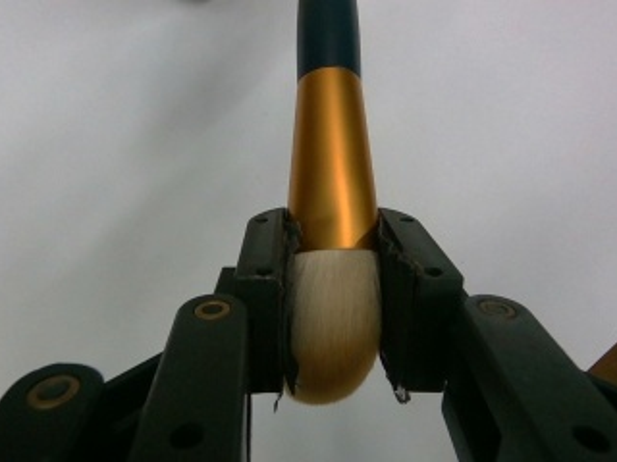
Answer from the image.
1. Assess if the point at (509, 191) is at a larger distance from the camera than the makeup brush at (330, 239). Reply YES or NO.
YES
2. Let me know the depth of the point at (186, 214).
About 8.8 inches
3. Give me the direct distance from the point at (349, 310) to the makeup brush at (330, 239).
About 0.7 inches
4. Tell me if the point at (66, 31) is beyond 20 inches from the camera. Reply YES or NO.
NO
